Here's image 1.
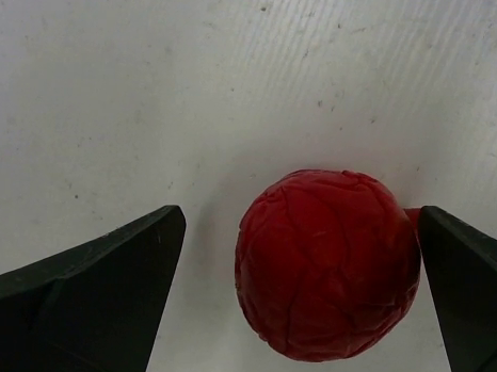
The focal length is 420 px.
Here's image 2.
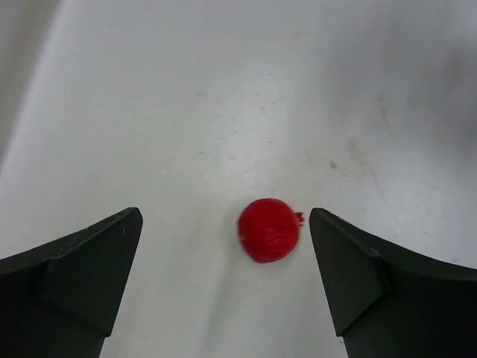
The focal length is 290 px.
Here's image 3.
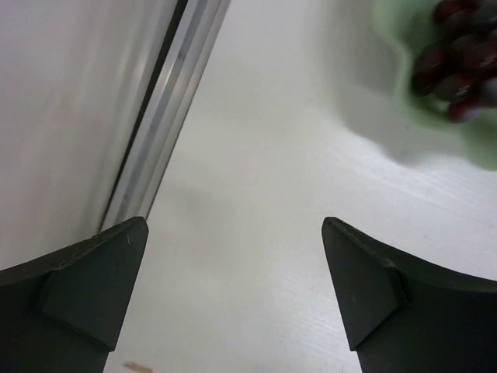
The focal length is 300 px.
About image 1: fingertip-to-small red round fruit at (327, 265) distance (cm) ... 2.8
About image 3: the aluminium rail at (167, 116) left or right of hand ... left
